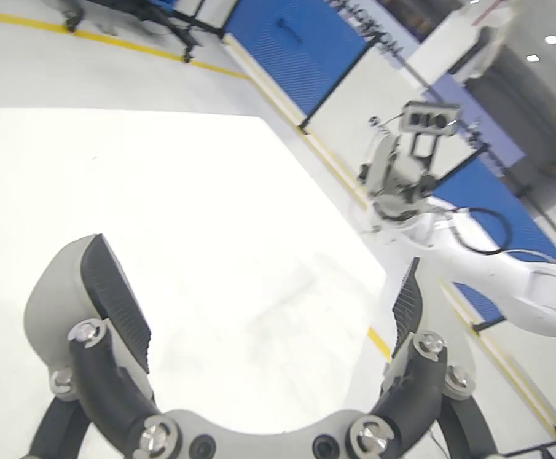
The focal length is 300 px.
Has the spot at [290, 168] got more than 2 m of space between it and the camera? Return a boolean.
Answer: false
From the camera's point of view, is the spot at [451, 157] or the spot at [60, 200] farther away?
Answer: the spot at [451, 157]
How far is the spot at [349, 48] from where the picture was taken?
Answer: 2.85 m
The spot at [47, 67] vs the spot at [317, 121]: is the first one farther from the camera? Return a boolean.
Answer: false
camera to the spot at [197, 32] distance pls
Answer: 3.09 m
I want to know how far the spot at [47, 67] is from the spot at [349, 48].
Answer: 2.49 m
distance from the spot at [60, 200] to the spot at [451, 157]?
Answer: 3.13 m
